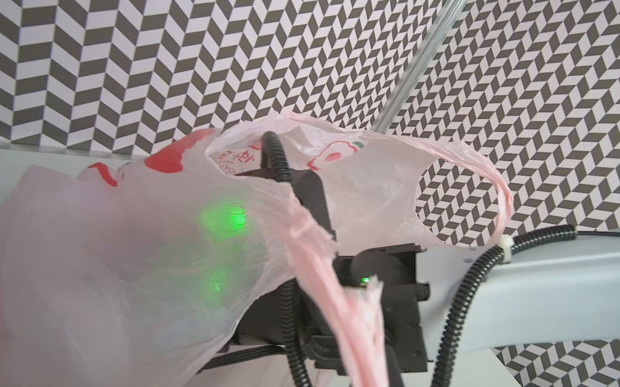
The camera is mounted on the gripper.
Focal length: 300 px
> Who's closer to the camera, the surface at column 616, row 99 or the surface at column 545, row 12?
surface at column 616, row 99
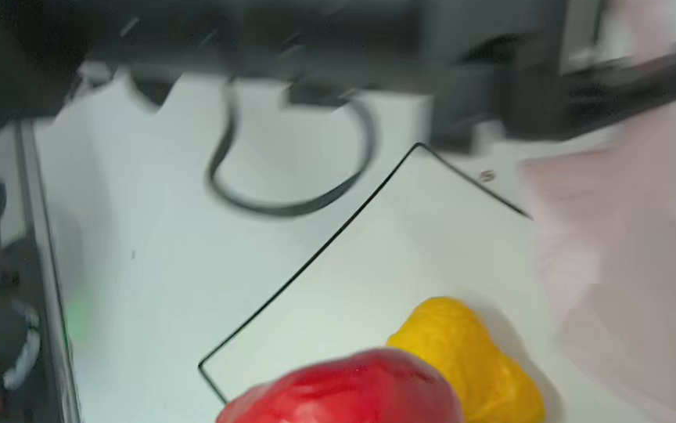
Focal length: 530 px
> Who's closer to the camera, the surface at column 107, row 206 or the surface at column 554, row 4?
surface at column 554, row 4
